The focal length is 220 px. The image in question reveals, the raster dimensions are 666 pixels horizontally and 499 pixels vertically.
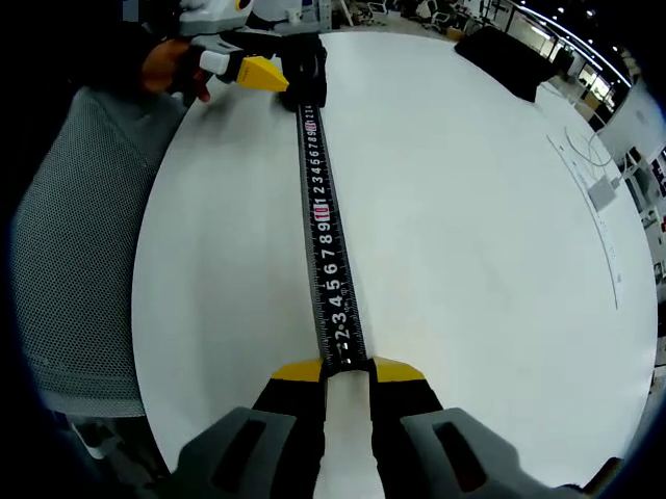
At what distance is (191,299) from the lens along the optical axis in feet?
0.458

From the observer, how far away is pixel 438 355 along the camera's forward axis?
122 mm

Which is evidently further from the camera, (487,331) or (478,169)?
(478,169)

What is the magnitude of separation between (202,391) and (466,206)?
0.823 ft

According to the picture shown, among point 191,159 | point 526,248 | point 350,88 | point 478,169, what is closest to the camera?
point 526,248

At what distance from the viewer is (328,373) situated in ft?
0.342

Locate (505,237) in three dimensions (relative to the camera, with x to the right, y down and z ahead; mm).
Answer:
(135, -15, 146)

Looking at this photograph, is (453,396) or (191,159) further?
(191,159)

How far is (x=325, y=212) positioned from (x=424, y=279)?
0.257ft

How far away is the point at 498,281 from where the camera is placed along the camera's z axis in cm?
13.5

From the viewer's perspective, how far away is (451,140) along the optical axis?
0.181 m

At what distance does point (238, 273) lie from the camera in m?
0.145

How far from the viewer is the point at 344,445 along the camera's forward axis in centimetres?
10.4

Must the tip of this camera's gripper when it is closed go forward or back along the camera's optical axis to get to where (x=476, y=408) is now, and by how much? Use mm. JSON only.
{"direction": "back", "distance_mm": 19}

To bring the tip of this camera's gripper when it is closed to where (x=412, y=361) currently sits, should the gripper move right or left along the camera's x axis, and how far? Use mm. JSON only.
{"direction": "right", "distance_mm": 40}

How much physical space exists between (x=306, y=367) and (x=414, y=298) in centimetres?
8.0

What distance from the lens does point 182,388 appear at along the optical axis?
11.6 cm

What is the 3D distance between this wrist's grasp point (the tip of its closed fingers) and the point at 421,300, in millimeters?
59

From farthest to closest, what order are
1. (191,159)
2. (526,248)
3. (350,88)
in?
(350,88) → (191,159) → (526,248)

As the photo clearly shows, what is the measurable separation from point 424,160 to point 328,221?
0.107 meters

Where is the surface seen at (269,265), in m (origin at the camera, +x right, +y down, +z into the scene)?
(-0.050, 0.007, 0.146)

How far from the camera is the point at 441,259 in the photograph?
14.3 centimetres

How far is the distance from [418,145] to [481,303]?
147mm

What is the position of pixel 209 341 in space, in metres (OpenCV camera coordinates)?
(-0.094, 0.061, 0.130)

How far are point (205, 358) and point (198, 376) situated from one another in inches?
0.72

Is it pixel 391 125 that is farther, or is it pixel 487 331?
pixel 391 125

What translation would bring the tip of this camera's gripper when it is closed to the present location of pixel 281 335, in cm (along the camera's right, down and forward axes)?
(-4.2, -1.1, 0.5)
